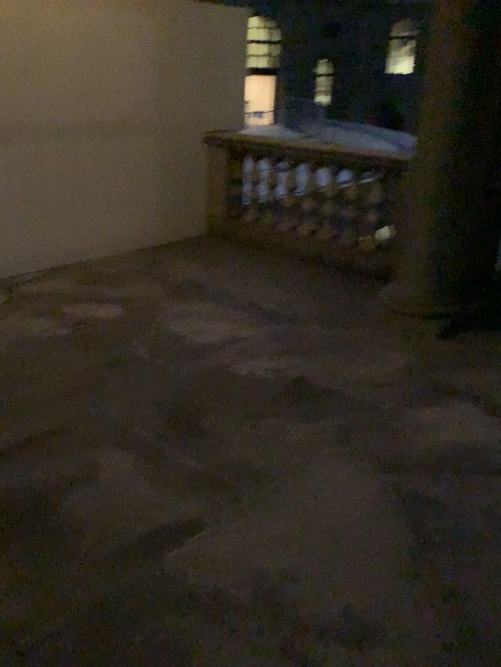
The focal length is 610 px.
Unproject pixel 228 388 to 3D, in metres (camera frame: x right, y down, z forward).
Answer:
(-0.11, 0.29, 3.22)

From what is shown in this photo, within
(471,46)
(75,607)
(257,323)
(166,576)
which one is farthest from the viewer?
(257,323)

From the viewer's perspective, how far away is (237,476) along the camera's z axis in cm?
253

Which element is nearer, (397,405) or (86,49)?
(397,405)

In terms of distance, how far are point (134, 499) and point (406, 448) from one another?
124 cm

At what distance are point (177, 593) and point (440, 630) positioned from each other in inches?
32.1

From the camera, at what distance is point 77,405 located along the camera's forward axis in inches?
118

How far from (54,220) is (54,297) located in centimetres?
82

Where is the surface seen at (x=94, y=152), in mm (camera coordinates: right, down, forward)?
(-1274, -1488, 4923)

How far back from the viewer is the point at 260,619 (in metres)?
1.86

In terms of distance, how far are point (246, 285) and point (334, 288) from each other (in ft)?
2.23

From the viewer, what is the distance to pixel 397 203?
393cm

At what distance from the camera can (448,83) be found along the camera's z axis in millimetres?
3567

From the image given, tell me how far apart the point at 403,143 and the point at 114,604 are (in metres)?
3.13

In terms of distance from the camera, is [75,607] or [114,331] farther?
[114,331]

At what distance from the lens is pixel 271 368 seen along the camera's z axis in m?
3.45

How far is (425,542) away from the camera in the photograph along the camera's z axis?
2.22 meters

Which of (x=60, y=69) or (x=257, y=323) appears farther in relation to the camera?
(x=60, y=69)

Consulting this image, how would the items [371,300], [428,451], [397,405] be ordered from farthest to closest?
[371,300]
[397,405]
[428,451]

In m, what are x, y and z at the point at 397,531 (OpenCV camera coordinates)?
(0.55, 0.74, 2.27)

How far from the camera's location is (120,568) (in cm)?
203

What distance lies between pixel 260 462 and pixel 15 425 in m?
1.16

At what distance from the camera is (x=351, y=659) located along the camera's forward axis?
1761mm
